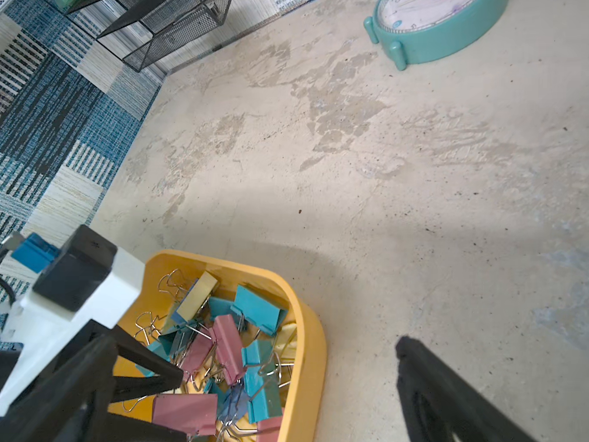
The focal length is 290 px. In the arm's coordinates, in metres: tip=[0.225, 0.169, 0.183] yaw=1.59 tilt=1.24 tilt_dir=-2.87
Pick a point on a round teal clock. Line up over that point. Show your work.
Round teal clock: pixel (441, 5)
Spot straight below the gripper: (403, 409)
Gap right in the image: about 0.147 m
Gap up in the image: about 0.314 m
Image right, in the arm's axes = (cos(yaw), sin(yaw)) = (cos(1.59), sin(1.59)) = (-0.019, 1.000)
Image up, in the arm's axes = (-sin(yaw), cos(yaw)) = (-1.000, -0.019)
Move = gap right * image right + gap up * image up = 0.147 * (-0.019, 1.000) + 0.314 * (-1.000, -0.019) = (-0.317, 0.141) m
Goal = tip + move = (0.225, 0.169) + (-0.317, 0.141) = (-0.092, 0.310) m
Length of the move = sqrt((-0.317)^2 + 0.141^2) = 0.347 m
Lined up before moving (within 0.02 m)? 0.347 >= 0.02, so no
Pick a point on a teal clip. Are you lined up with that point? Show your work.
Teal clip: pixel (253, 306)
Spot straight below the gripper: (403, 409)
Gap right in the image: about -0.109 m
Gap up in the image: about 0.080 m
Image right, in the arm's axes = (cos(yaw), sin(yaw)) = (cos(1.59), sin(1.59)) = (-0.019, 1.000)
Image up, in the arm's axes = (-sin(yaw), cos(yaw)) = (-1.000, -0.019)
Move = gap right * image right + gap up * image up = -0.109 * (-0.019, 1.000) + 0.080 * (-1.000, -0.019) = (-0.078, -0.111) m
Goal = tip + move = (0.225, 0.169) + (-0.078, -0.111) = (0.147, 0.058) m
Length of the move = sqrt((-0.078)^2 + (-0.111)^2) = 0.136 m
Lined up (within 0.02 m)? 0.136 >= 0.02, so no
